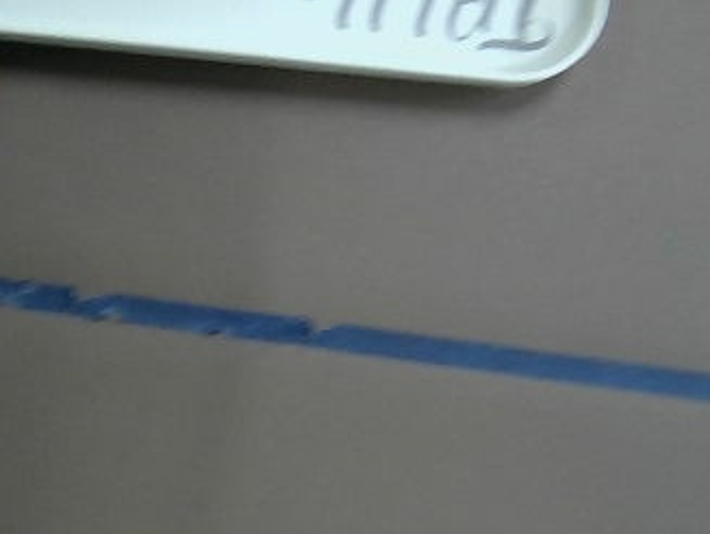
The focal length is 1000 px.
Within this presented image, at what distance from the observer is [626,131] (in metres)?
0.378

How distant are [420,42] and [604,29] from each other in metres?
0.070

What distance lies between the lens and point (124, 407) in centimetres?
33.3

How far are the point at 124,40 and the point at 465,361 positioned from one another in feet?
0.535

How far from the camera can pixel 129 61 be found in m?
0.354

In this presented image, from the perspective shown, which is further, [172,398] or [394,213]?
[394,213]

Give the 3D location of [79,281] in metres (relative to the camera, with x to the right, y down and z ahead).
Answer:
(-0.095, 0.005, 0.338)

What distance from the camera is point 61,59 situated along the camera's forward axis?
0.351 metres

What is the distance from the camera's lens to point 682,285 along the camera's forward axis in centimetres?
37.1

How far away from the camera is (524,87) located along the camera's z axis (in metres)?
0.375

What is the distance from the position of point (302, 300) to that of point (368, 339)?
0.087 ft

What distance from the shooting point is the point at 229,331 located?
34.3 cm

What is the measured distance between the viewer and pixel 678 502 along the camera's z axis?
0.358 m

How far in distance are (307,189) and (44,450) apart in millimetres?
127

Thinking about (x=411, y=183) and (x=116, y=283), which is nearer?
(x=116, y=283)

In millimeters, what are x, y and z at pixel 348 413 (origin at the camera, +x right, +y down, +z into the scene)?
(-2, 50, 345)

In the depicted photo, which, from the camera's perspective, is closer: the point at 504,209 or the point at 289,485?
the point at 289,485

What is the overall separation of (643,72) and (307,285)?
5.86 inches

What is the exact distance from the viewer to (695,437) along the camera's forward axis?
363 millimetres

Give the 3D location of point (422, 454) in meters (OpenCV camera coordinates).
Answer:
(0.023, 0.065, 0.346)

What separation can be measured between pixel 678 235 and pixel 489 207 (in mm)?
70
